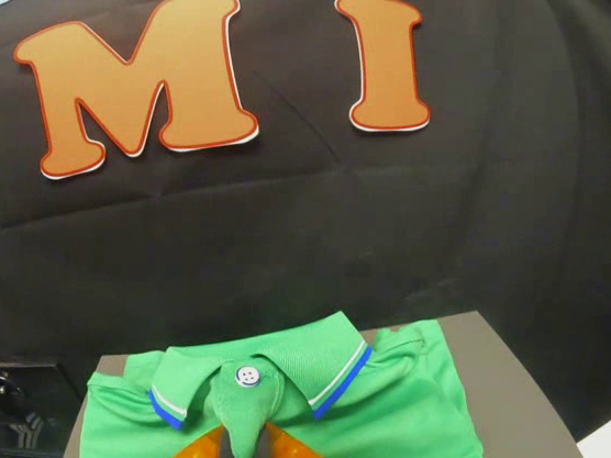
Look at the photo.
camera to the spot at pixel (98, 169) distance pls 506 millimetres
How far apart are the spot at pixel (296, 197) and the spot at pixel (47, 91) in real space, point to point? 476 millimetres
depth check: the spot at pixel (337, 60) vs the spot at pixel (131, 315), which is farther the spot at pixel (131, 315)
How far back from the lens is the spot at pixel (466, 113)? 593 millimetres
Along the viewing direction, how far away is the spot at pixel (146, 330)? 641 millimetres
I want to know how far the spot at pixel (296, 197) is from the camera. 601 millimetres
